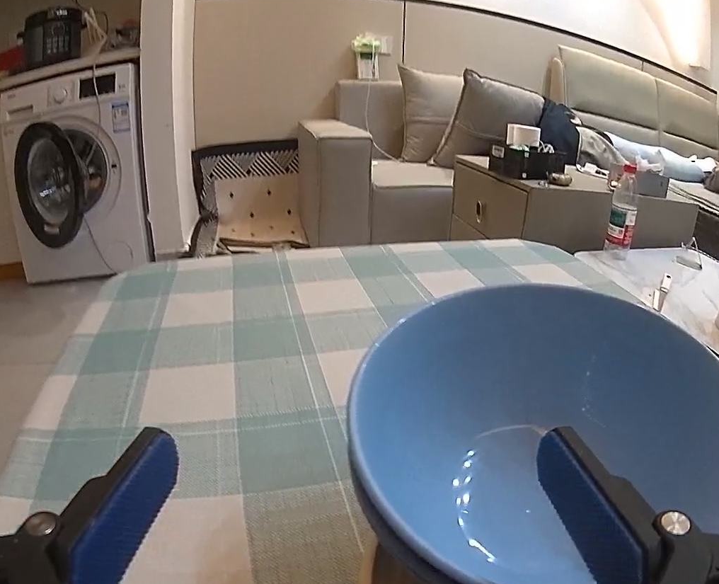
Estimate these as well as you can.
How far off is the point at (x=236, y=439) from whoever took this picture in mm?

282

Which is further off, the point at (x=610, y=512) or the point at (x=667, y=170)?

point at (x=667, y=170)

i need the depth for the point at (x=648, y=169)
(in mm)

976

